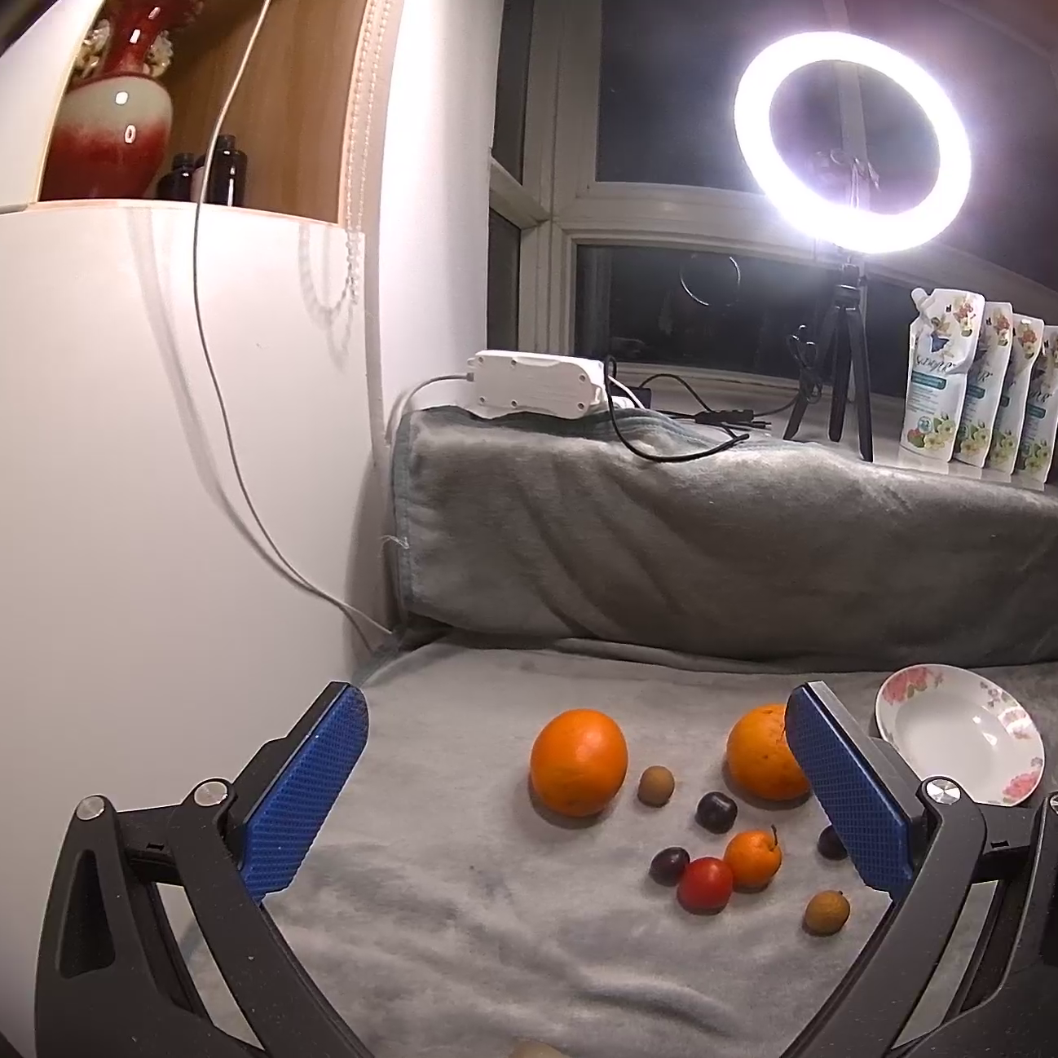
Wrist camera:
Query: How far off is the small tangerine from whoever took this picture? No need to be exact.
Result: 24 cm
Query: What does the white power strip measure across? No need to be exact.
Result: 5 cm
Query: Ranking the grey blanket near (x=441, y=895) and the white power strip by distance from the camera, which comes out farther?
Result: The white power strip
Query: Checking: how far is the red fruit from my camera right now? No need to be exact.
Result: 23 cm
